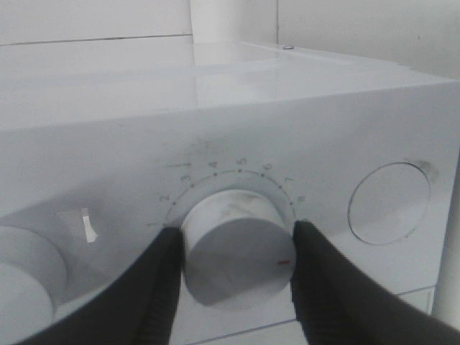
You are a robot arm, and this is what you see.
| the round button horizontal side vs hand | Right. |
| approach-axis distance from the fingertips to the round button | 2 cm. |
